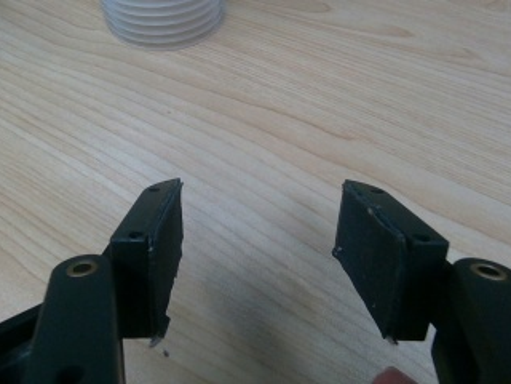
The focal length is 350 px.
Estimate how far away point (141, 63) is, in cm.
18.4
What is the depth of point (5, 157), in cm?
15.0
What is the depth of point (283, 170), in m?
0.147
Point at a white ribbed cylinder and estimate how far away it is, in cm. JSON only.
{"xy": [163, 20], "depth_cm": 17.8}
